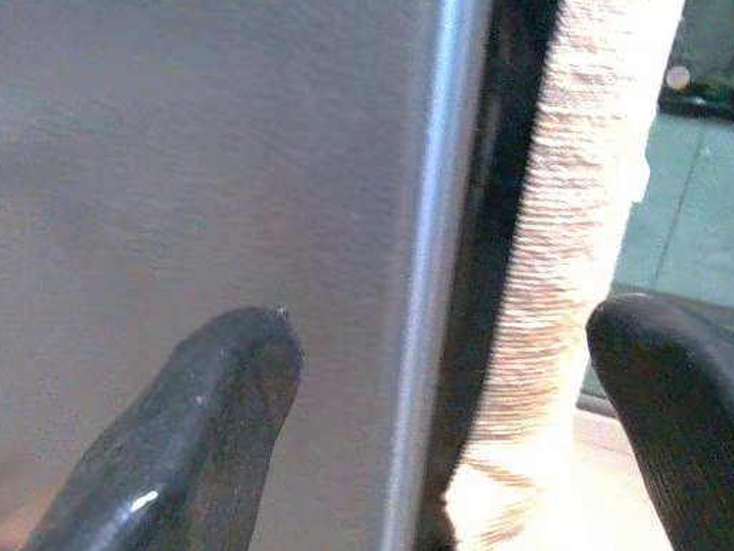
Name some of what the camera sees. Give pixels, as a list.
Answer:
- fridge door (435,201)

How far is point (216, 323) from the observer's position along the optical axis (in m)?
0.09

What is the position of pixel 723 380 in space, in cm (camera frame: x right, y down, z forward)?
(4.2, 1.2, 6.5)

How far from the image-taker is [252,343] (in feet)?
0.26

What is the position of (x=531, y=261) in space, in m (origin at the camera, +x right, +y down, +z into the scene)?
(0.036, -0.003, 0.124)

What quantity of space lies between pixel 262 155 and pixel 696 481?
107 millimetres

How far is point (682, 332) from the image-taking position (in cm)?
7.5

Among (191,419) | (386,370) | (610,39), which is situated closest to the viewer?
(191,419)

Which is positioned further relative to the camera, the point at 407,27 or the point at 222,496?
the point at 407,27

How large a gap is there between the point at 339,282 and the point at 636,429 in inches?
3.05

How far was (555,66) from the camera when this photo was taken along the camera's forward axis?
106mm

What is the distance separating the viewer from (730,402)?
0.06 m

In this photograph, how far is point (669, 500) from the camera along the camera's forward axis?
7.6 cm

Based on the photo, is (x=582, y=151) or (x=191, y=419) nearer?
(x=191, y=419)

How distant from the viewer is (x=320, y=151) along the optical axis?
130 millimetres

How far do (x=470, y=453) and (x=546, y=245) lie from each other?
0.06 metres

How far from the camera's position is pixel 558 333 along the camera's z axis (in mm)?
133

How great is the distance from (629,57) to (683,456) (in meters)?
0.07
